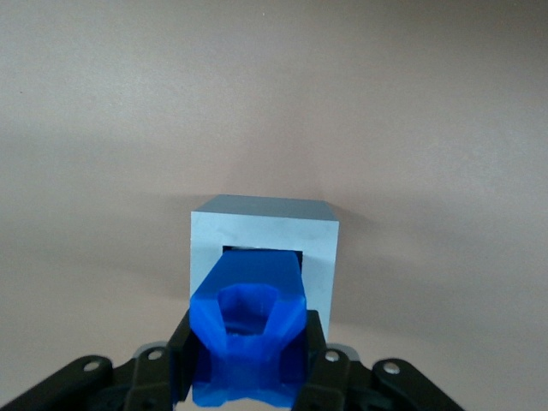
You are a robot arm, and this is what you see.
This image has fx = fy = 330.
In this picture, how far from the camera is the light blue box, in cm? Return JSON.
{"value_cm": 20.0}
